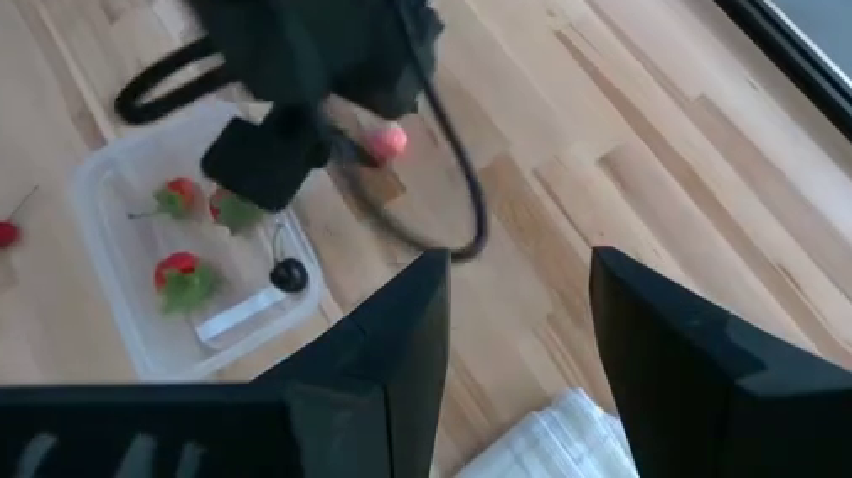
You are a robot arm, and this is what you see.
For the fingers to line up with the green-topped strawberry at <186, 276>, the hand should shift twenty-one centimetres left.
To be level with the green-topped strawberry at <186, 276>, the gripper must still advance twenty-three centimetres.
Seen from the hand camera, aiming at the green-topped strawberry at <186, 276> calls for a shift down.
